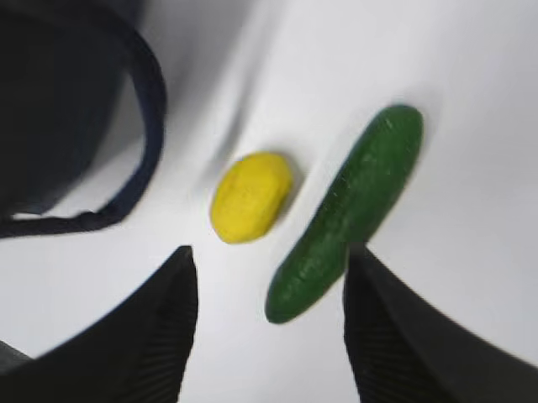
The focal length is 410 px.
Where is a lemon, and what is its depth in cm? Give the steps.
Location: (250, 197)
Opposite edges: (225, 241), (275, 153)
Size in the image = sqrt((275 - 225)**2 + (241 - 153)**2) = 101 px
Real size ~ 6.8 cm
Depth = focal length * real size / size in the image = 410 * 6.8 / 101 = 27.6 cm
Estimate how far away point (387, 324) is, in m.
0.08
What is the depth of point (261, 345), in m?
0.32
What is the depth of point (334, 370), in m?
0.31
